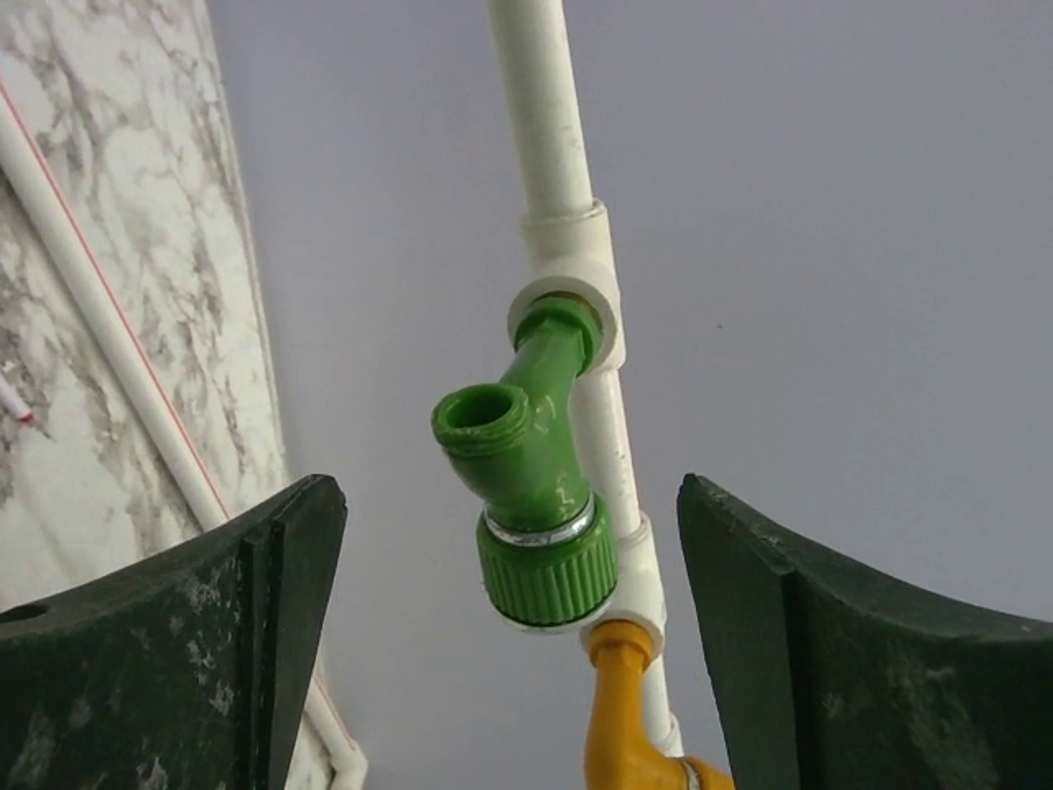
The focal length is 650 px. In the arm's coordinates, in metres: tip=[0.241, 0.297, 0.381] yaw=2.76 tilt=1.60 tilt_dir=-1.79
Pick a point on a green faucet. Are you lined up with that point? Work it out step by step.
Green faucet: pixel (543, 530)
Where the gripper would land if lowered vertically: (506, 484)
Gap right in the image ≈ 0.021 m
Gap up in the image ≈ 0.002 m
Image right, in the arm's axes = (cos(yaw), sin(yaw)) = (cos(2.76), sin(2.76)) = (-0.928, 0.372)
Image up, in the arm's axes = (-sin(yaw), cos(yaw)) = (-0.372, -0.928)
Move = gap right * image right + gap up * image up = 0.021 * (-0.928, 0.372) + 0.002 * (-0.372, -0.928) = (-0.020, 0.006) m
New position = tip + move = (0.241, 0.297) + (-0.020, 0.006) = (0.221, 0.303) m
Distance to move = sqrt((-0.020)^2 + 0.006^2) = 0.021 m
Lined up (within 0.02 m)? 0.021 >= 0.02, so no
